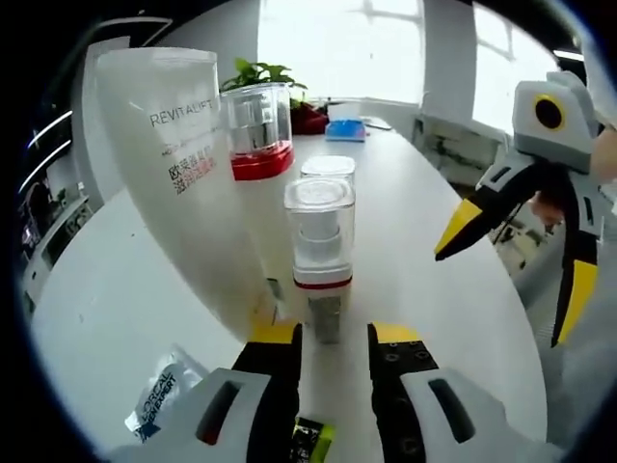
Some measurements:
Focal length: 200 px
In this picture, how far from the camera is the spot at [297, 204]?
0.07 metres
Estimate the distance between the camera and the spot at [346, 100].
1.72 metres
Checking: how far is the spot at [346, 100] from the spot at [413, 320]?
2.14 metres
the depth at the spot at [413, 320]?
0.16 metres
what's the real distance the spot at [297, 204] to the spot at [251, 155]
0.04 metres
What is the depth separation between the spot at [251, 155] and the spot at [273, 274], the farther of the two?
0.04 metres
